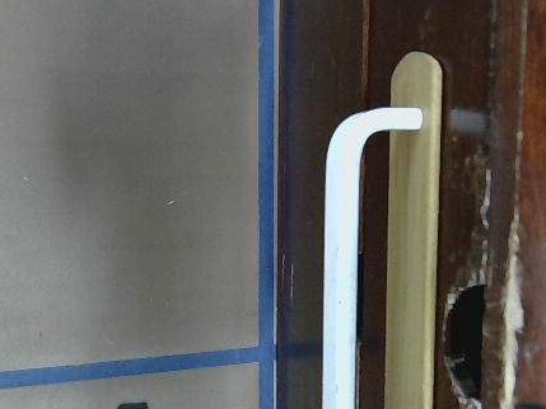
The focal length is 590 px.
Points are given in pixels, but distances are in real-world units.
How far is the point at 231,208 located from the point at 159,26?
0.370 ft

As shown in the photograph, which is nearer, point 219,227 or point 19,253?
point 19,253

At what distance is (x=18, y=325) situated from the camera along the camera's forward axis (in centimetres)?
32.5

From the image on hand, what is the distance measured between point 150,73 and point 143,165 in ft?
0.17

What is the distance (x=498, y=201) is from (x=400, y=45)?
8.4 centimetres

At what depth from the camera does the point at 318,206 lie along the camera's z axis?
1.028 feet

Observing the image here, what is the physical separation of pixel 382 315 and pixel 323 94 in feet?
0.39

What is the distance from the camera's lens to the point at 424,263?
20.6 centimetres

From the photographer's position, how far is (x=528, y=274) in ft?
0.56

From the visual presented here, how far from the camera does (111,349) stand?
0.34 metres

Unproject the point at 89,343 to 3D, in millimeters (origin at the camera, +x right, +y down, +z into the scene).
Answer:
(-106, 80, 337)

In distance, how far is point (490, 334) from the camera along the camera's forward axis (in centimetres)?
17.6

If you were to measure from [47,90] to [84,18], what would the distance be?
45mm

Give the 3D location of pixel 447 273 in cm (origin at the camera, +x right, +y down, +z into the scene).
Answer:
(5.9, 2.4, 19.9)

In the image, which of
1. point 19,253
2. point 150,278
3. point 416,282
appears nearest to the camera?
point 416,282

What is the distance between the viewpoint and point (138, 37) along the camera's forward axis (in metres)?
0.34

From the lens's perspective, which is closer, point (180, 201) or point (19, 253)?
point (19, 253)

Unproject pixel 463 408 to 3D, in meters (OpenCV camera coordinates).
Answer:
(0.062, 0.067, 0.191)

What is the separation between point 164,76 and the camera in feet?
1.12

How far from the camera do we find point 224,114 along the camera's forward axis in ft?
1.16

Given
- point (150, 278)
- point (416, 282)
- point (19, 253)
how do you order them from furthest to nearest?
point (150, 278), point (19, 253), point (416, 282)

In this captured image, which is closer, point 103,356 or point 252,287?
point 103,356

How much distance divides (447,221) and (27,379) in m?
0.25
